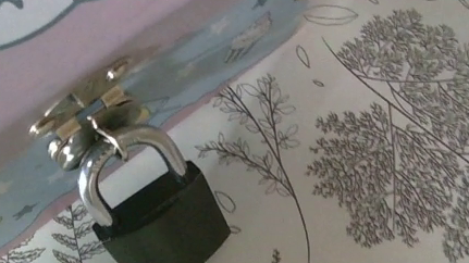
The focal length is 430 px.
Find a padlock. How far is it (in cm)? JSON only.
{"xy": [170, 227], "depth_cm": 11.3}
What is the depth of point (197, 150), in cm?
14.2
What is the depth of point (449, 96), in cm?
15.3
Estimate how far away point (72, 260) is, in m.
0.131
